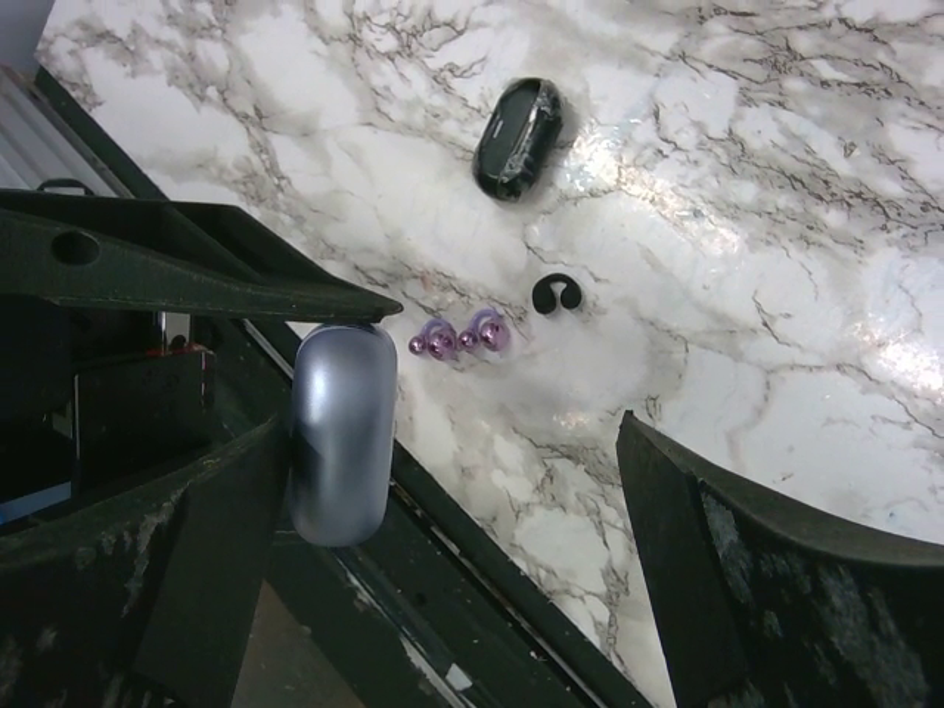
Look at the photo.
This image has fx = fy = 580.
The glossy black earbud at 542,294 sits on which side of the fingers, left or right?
right
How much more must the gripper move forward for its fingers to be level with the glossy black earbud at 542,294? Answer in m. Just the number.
0.150
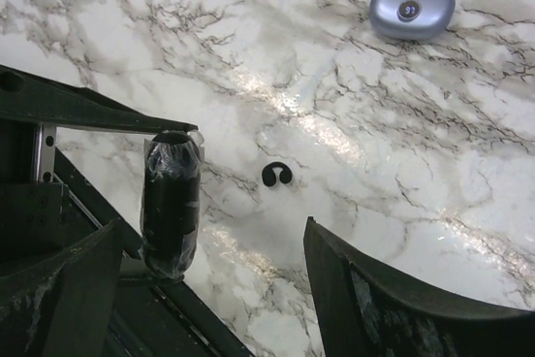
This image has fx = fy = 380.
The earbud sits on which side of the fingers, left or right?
right
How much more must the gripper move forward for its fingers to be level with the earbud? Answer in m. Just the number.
0.142
